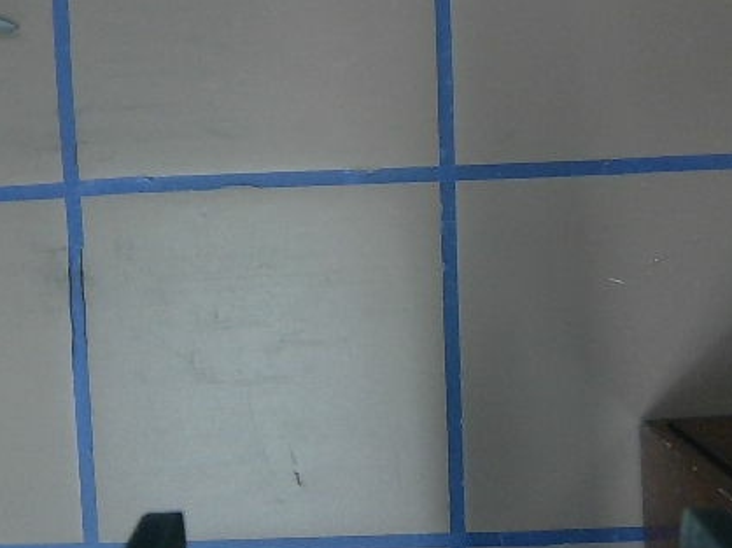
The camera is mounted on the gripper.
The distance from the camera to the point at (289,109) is 20.2 inches.
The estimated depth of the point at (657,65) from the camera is 19.8 inches.
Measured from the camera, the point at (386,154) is 20.2 inches away.
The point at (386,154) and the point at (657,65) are 7.1 inches apart.
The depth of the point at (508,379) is 20.7 inches.
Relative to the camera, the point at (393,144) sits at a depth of 20.2 inches.
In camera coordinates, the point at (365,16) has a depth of 19.9 inches.
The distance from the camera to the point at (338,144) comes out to 20.2 inches.
